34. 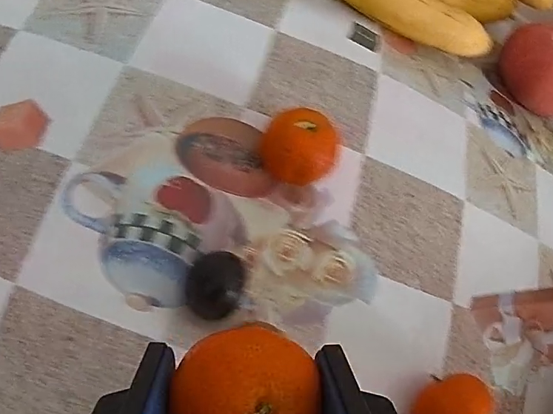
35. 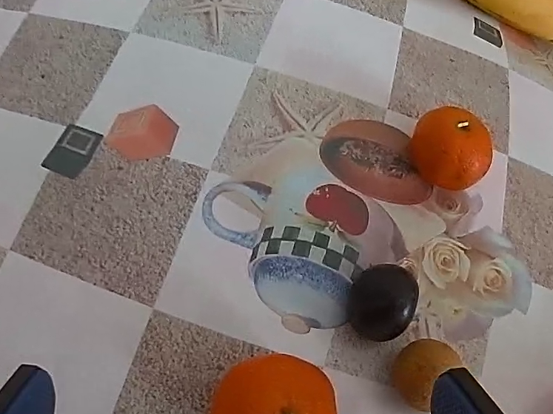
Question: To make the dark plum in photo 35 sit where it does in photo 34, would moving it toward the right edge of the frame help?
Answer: no

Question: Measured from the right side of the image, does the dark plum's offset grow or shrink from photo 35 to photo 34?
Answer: grow

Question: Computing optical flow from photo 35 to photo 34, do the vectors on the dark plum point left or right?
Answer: left

